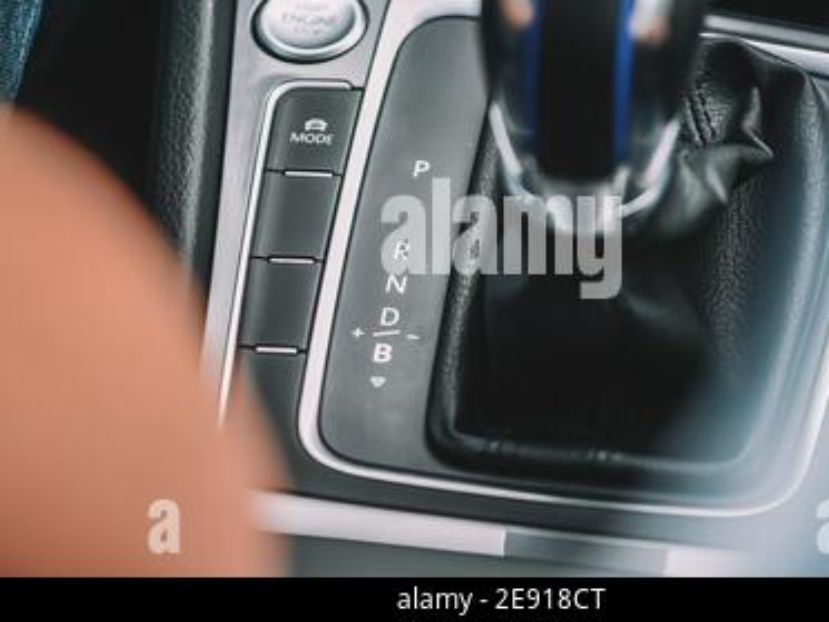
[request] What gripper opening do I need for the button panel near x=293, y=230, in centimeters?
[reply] 2.1 centimeters
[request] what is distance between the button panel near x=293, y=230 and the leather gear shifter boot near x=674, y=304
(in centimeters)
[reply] 11.2 centimeters
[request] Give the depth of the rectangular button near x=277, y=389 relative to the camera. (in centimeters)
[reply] 66.6 centimeters
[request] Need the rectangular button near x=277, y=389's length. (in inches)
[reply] 1.2 inches
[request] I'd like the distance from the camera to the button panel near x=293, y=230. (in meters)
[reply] 0.684 meters
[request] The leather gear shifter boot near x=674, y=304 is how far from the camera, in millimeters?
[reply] 646 millimeters
